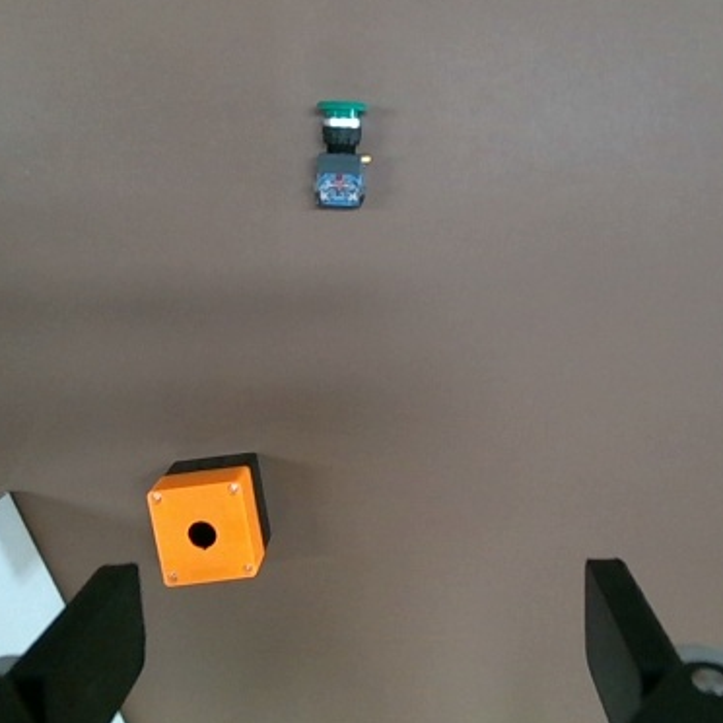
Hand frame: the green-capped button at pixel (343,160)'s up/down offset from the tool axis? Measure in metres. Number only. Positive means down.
-0.117
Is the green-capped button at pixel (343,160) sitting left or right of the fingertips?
left
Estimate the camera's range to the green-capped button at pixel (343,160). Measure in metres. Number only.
0.560
